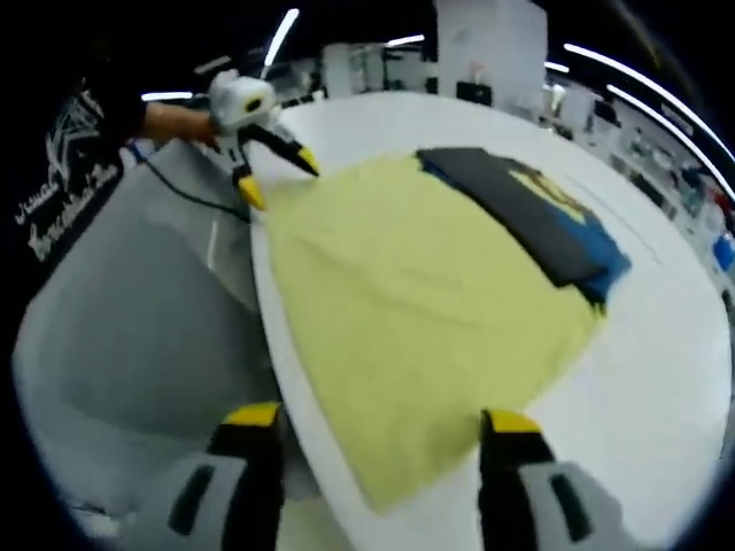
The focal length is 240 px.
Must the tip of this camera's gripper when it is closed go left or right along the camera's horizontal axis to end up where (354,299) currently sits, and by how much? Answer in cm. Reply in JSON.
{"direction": "left", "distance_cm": 2.8}

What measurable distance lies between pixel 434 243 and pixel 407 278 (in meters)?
0.047

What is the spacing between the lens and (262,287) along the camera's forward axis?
200 millimetres

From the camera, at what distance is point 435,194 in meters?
0.257

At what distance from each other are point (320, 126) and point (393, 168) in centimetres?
44.6

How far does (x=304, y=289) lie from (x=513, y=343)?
0.164 m

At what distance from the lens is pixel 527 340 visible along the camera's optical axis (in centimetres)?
14.3

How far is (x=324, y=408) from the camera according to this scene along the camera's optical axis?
0.135m

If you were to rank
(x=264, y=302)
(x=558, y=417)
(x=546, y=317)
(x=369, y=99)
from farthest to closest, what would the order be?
(x=369, y=99)
(x=264, y=302)
(x=546, y=317)
(x=558, y=417)

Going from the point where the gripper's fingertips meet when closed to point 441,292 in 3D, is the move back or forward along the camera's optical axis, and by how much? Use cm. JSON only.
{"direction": "forward", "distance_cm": 4.8}

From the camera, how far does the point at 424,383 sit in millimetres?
137

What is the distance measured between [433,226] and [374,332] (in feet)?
0.401

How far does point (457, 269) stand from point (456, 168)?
0.198 m

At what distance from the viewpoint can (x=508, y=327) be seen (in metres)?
0.151

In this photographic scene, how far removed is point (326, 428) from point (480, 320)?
0.405 feet

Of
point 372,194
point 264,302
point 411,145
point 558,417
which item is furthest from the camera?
point 411,145

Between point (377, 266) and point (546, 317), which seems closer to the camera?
point (546, 317)

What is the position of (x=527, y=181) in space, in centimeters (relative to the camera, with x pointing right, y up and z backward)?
(23.4, 17.8, -29.2)

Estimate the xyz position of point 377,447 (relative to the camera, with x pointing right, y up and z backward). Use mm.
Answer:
(0, -86, -118)

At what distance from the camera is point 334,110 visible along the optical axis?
758 mm

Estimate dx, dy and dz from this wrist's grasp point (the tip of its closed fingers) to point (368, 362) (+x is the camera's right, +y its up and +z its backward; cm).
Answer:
(-1.7, 1.3, -2.2)

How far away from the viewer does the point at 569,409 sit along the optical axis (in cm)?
11.0

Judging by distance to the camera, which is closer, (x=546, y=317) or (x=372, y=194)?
(x=546, y=317)

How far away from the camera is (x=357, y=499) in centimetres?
9.9

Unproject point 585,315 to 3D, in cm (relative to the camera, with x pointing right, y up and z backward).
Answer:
(17.2, -1.6, -14.5)

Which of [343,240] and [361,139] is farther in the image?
[361,139]

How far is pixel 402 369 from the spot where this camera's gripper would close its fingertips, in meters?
0.020
